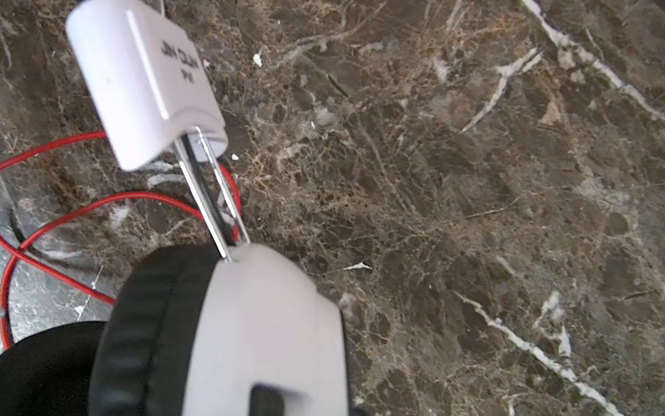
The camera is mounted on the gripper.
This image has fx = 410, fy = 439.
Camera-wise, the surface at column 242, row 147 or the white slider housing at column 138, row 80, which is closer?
the white slider housing at column 138, row 80

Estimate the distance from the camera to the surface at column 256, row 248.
roughly 9.5 cm

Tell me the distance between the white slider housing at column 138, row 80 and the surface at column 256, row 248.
roughly 4.3 cm

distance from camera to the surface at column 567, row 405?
roughly 31.9 cm

